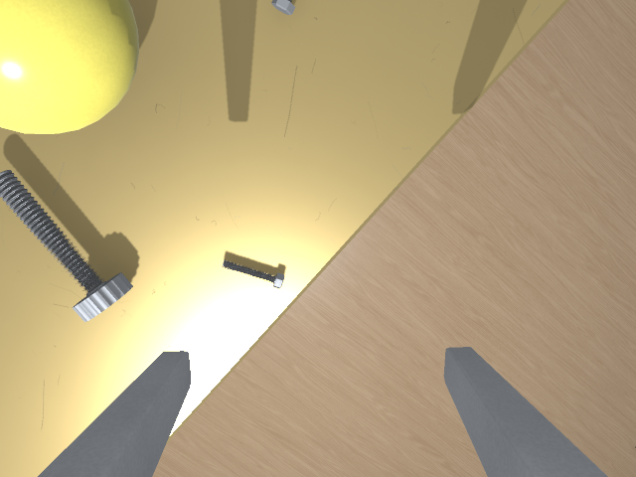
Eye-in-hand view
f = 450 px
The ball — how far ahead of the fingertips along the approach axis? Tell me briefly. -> About 2.1 cm along the axis.
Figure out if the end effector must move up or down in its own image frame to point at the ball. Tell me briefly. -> Up in the wrist-cam view.
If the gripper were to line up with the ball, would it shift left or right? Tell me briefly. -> Hmm, left.
